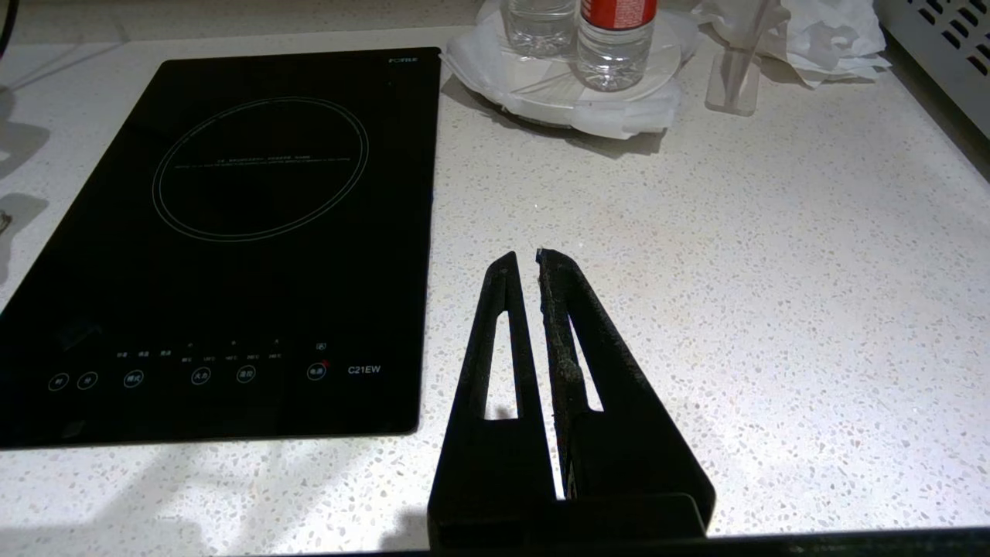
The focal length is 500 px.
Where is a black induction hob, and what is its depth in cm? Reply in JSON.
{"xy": [211, 319], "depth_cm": 35.6}
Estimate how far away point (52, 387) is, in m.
0.330
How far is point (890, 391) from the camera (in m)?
0.317
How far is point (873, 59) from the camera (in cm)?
50.5
